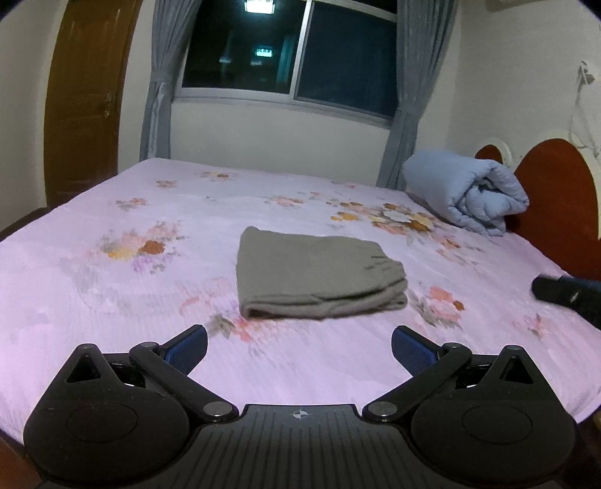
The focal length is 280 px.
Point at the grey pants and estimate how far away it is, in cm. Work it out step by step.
Position in the image: (319, 278)
Opposite edges: (236, 273), (405, 273)
Size in the image = 405 − 236 = 169 px
Physical size ≈ 29.0 cm
Distance = focal length × physical size ÷ size in the image = 280 × 29.0 ÷ 169 = 48.0 cm
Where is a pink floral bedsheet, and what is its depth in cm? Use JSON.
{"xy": [112, 293], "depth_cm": 37.3}
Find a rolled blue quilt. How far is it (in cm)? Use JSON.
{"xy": [466, 192], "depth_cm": 100.5}
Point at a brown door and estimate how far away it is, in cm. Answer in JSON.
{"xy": [86, 101], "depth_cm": 136.9}
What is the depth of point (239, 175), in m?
1.271
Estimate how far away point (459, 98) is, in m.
1.639
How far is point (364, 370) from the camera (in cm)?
33.0
